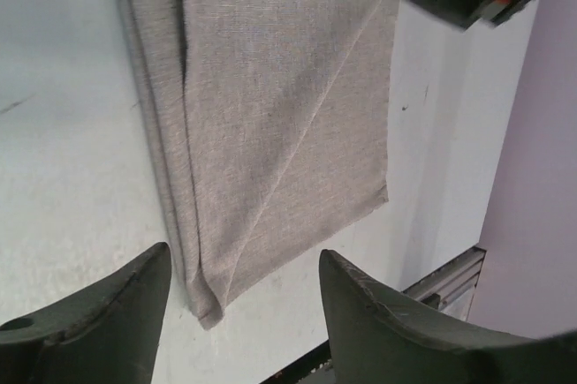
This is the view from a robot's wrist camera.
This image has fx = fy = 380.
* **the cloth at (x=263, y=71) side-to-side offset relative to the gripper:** right by 0.5 inches
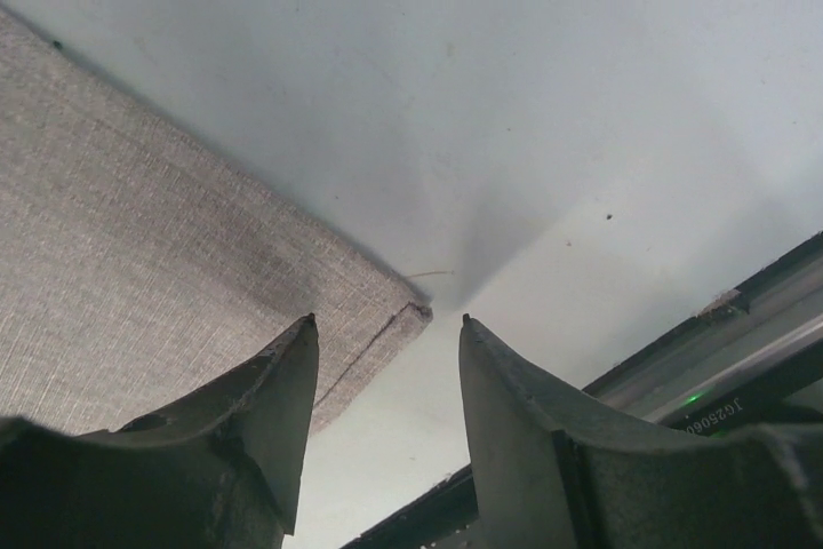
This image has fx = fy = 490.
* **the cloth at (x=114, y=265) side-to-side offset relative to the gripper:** left by 3.2 inches
